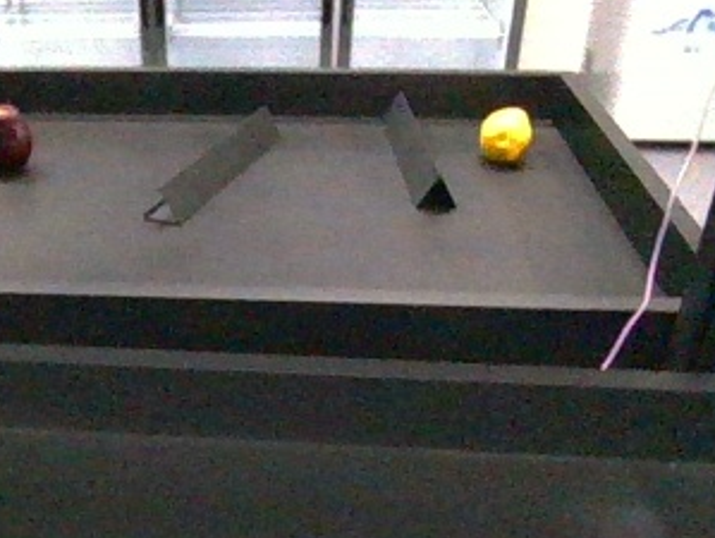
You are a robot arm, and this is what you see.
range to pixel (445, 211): 1.22m
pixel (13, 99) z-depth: 1.50m
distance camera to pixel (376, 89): 1.53m
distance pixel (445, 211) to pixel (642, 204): 0.22m
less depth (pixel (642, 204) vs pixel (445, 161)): pixel (642, 204)
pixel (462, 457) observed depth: 0.79m
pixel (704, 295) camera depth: 0.84m
